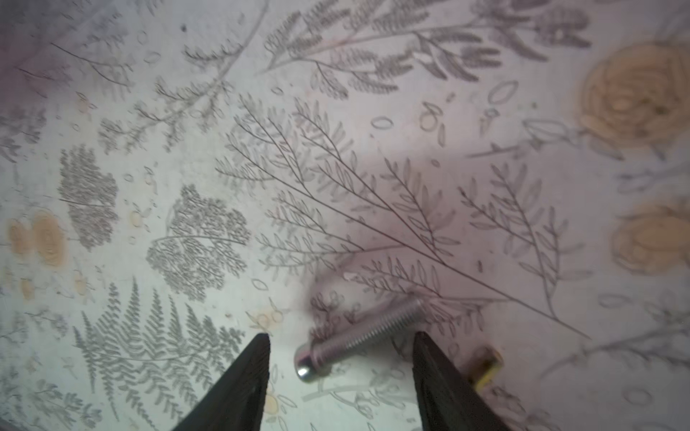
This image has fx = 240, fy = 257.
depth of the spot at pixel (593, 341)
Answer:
7.9 cm or so.
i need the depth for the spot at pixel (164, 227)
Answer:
13.5 cm, roughly.
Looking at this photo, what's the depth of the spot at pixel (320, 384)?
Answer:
It's roughly 11.5 cm from the lens.
